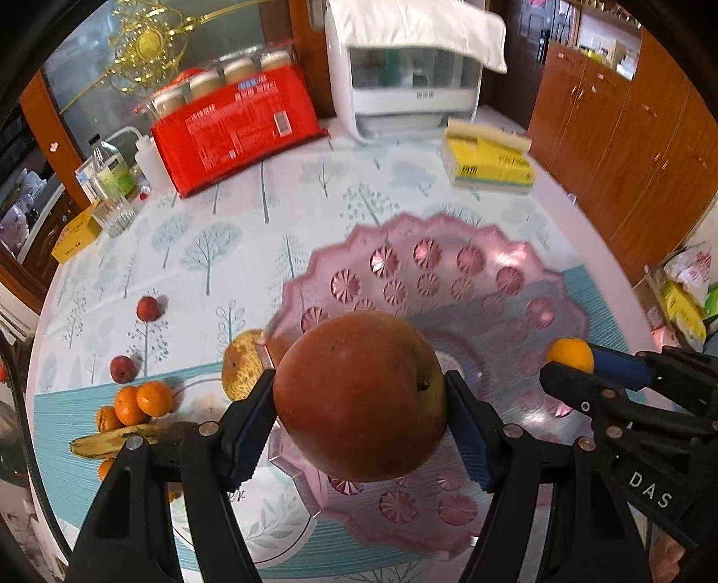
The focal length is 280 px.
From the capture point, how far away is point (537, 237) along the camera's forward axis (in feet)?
1.034

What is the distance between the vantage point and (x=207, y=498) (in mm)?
46

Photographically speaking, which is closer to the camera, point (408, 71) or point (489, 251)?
point (489, 251)

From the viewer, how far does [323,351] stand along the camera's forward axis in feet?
0.279

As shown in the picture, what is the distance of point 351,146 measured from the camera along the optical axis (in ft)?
1.432

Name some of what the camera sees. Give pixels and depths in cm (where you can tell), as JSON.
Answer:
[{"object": "banana", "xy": [112, 441]}, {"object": "table", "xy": [251, 211], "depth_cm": 36.6}, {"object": "big red-brown mango", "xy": [361, 396], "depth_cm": 7.6}]

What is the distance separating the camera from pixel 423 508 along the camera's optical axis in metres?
0.147

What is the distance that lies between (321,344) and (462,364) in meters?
0.191

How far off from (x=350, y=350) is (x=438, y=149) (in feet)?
1.544

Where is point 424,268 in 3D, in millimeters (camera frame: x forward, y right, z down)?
(257, 64, -33)

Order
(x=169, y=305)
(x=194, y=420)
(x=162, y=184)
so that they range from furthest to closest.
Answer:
(x=162, y=184), (x=169, y=305), (x=194, y=420)

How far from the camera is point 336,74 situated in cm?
34.6

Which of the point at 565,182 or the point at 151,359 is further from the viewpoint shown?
the point at 565,182

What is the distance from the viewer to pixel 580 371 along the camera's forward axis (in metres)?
0.099

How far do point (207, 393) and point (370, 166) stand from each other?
389 millimetres

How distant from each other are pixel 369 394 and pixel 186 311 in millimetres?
300

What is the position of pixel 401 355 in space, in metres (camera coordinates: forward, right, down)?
(0.086, 0.014, 0.016)

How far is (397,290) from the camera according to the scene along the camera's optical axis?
25.7cm
